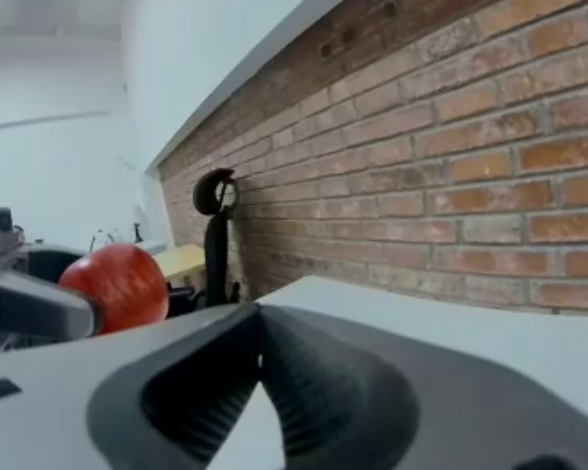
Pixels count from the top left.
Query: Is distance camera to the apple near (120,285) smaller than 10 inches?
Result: Yep.
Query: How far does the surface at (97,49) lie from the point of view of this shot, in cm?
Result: 182.2 centimetres.
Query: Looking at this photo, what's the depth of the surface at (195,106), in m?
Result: 0.901 metres.
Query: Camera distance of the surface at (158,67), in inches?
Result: 45.7 inches.
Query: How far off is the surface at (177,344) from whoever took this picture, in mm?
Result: 79 millimetres.
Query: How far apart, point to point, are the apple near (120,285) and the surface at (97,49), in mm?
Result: 3007 millimetres.
